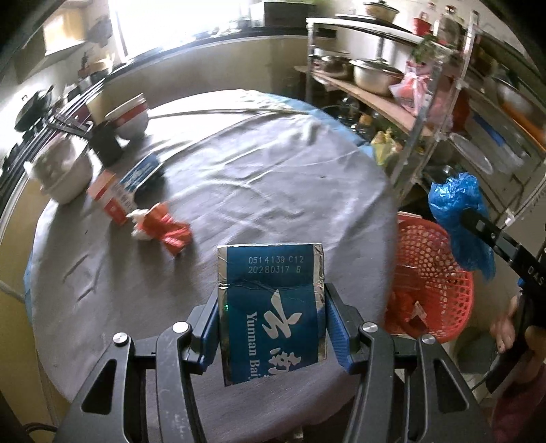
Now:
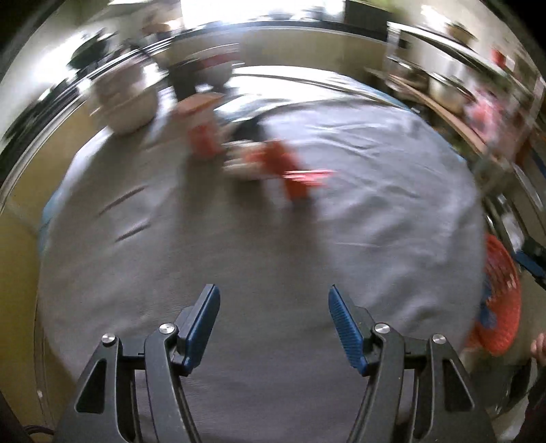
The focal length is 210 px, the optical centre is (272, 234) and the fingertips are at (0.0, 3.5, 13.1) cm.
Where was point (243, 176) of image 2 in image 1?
[143, 238]
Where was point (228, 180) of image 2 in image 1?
[137, 241]
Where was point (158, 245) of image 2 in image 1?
[100, 301]
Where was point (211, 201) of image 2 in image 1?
[128, 261]
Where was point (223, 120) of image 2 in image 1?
[130, 187]
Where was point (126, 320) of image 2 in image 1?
[93, 356]
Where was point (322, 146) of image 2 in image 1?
[207, 189]
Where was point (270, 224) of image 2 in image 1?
[164, 274]
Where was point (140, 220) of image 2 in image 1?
[88, 283]
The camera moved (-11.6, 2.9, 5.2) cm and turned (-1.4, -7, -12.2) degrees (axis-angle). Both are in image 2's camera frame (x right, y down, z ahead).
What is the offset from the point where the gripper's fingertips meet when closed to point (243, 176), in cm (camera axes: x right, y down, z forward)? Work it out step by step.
Same point in image 1: (143, 238)
Lens distortion: too large to triangulate
Depth ~ 22.8 cm
Right of the camera ~ -3.3 cm
Down from the camera ~ -6.5 cm
From the fingertips = (right, down, depth) - fingertips = (-3.3, -6.5, 22.8) - (0.0, 3.5, 13.1) = (-3.3, -10.0, 9.7) cm
Between the fingers? no
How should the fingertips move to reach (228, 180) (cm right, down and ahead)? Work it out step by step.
Same point in image 1: (137, 241)
Lens distortion: too large to triangulate
Depth ~ 24.2 cm
Right of the camera ~ -5.3 cm
Down from the camera ~ -6.5 cm
From the fingertips = (right, down, depth) - fingertips = (-5.3, -6.5, 24.2) - (0.0, 3.5, 13.1) = (-5.3, -10.0, 11.1) cm
Between the fingers? no
